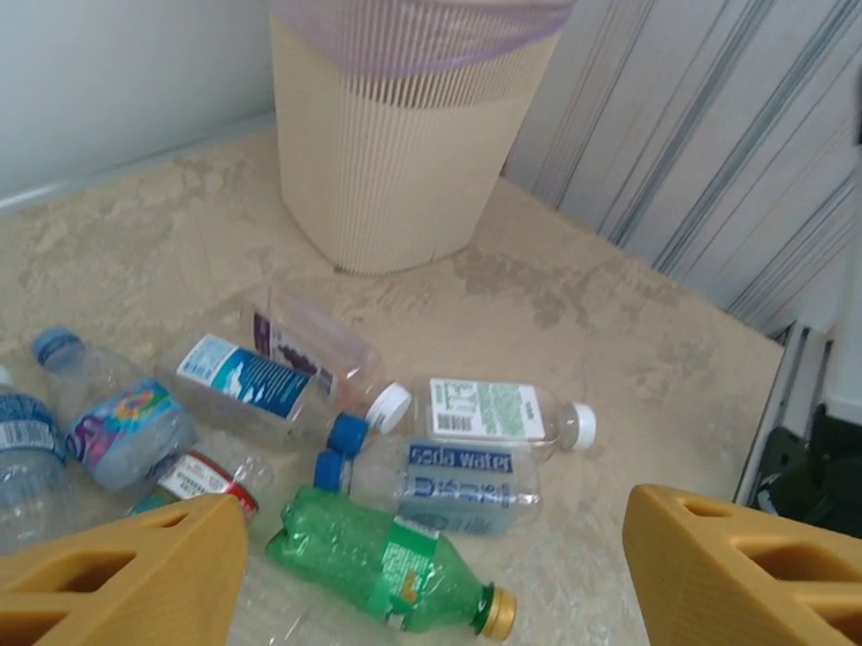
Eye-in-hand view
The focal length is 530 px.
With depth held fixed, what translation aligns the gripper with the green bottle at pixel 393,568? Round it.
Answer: Getting the TCP in line with the green bottle at pixel 393,568 takes 0.02 metres to the left and 0.20 metres down.
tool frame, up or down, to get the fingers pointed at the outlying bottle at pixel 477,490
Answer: In the gripper frame, the vertical direction toward the outlying bottle at pixel 477,490 is down.
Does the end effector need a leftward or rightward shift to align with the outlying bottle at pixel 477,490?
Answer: Measured against the claw, the outlying bottle at pixel 477,490 lies right.
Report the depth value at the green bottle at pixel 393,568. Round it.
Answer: Along the camera's viewing axis, the green bottle at pixel 393,568 is 0.32 metres out.
